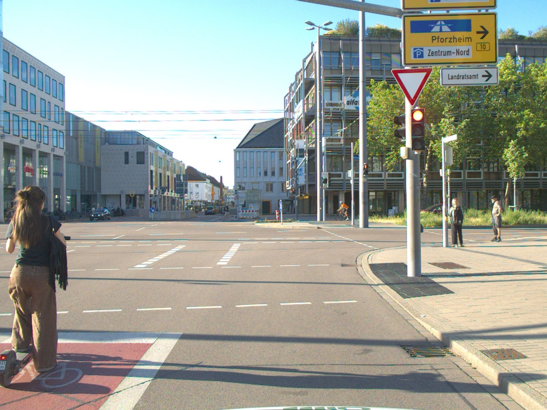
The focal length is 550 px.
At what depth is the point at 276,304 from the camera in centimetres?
821

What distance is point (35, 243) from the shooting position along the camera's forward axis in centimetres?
492

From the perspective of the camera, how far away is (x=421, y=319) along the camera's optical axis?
284 inches

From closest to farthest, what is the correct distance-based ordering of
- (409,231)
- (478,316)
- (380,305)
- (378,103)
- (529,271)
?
(478,316)
(380,305)
(529,271)
(409,231)
(378,103)

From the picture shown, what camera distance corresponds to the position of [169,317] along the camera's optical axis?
731cm

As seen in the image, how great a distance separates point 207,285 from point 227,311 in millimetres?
2238

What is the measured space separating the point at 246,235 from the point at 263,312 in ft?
53.8

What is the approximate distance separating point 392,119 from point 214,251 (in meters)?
44.8

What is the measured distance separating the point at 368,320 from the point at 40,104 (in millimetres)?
80082

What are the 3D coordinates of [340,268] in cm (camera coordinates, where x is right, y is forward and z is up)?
(153, 1260, -139)

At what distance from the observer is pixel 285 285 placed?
397 inches

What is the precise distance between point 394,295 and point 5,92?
6994cm

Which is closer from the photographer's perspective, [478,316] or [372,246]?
[478,316]

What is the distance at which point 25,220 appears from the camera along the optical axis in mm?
4886

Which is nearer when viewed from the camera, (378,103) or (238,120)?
(238,120)

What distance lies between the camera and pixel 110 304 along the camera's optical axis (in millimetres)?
8250

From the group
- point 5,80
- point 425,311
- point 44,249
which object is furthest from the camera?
point 5,80

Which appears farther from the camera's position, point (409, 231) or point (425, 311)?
point (409, 231)

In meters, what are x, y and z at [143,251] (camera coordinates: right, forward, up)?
(-4.04, 17.34, -1.39)

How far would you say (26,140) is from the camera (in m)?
73.8

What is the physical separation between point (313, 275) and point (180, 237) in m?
12.8

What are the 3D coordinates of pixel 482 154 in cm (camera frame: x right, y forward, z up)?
(2580, 6697, 596)

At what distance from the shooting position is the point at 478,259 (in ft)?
45.2
